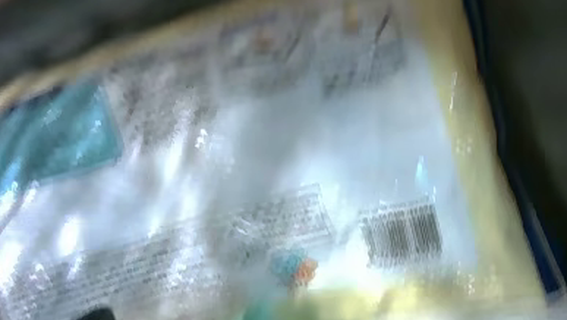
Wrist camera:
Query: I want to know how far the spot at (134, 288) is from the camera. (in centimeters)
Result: Around 22.0 centimeters
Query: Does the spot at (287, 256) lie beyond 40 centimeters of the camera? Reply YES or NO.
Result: NO
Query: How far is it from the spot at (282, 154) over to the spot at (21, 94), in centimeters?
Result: Around 12.0 centimeters
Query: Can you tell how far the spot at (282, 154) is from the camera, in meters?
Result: Around 0.204 meters
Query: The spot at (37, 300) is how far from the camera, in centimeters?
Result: Around 23.1 centimeters
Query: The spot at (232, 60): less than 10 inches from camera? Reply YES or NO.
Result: YES
